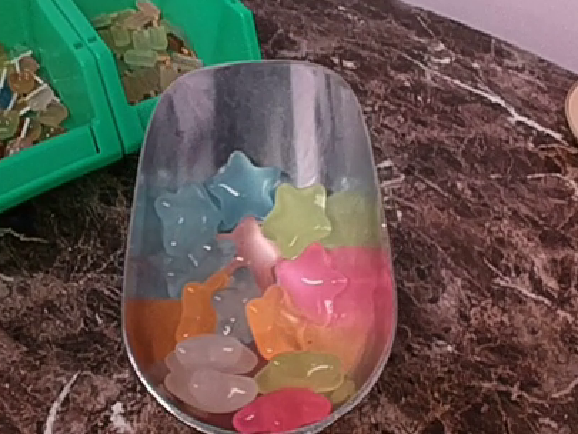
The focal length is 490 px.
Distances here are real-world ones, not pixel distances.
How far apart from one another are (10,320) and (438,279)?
0.912 ft

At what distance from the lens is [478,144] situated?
40.2cm

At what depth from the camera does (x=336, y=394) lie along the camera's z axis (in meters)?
0.09

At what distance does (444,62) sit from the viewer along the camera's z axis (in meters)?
0.47

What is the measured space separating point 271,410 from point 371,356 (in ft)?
0.07

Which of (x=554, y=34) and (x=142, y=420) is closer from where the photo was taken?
(x=142, y=420)

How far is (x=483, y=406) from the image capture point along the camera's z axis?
26.6cm

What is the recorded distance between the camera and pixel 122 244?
30.5 centimetres

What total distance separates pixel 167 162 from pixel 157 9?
0.35 meters

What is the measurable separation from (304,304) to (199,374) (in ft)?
0.08

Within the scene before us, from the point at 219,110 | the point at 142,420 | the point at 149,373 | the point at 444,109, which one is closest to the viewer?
the point at 149,373

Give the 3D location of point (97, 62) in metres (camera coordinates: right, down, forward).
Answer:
(-0.115, -0.094, 0.270)

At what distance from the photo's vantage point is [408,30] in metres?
0.50

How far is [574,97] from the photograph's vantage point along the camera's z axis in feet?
1.41

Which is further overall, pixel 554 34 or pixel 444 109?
pixel 554 34

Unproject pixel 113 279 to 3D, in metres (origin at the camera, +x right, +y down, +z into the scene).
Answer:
(-0.109, 0.039, 0.290)

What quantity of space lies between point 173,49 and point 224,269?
33.3 centimetres

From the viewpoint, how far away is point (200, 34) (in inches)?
14.72

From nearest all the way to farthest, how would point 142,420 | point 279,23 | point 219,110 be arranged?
point 219,110
point 142,420
point 279,23

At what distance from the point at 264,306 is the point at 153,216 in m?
0.03

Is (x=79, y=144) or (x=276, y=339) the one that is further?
(x=79, y=144)

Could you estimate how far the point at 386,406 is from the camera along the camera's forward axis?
262 mm

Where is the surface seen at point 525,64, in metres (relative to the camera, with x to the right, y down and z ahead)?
(0.273, -0.171, 0.497)
